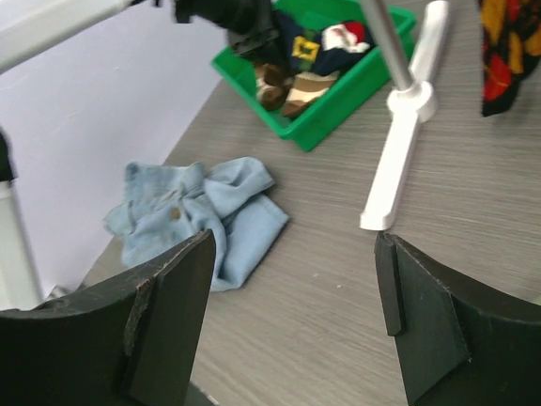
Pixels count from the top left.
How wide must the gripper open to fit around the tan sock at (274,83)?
2 in
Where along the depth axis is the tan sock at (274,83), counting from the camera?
24 in
